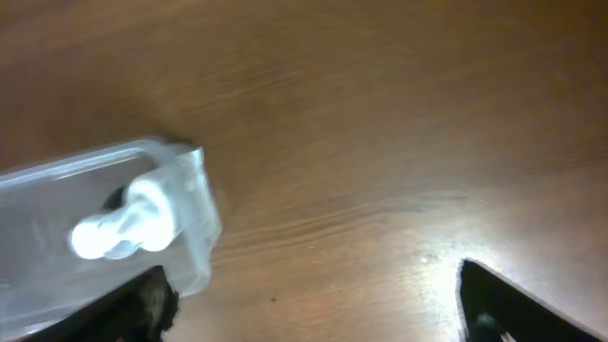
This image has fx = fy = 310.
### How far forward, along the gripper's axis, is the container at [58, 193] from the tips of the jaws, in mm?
226 millimetres

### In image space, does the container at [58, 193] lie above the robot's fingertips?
yes

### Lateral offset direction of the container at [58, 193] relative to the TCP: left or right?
left

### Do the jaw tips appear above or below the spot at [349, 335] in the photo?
above

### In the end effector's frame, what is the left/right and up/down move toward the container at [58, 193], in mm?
left 273 millimetres, down 94 millimetres

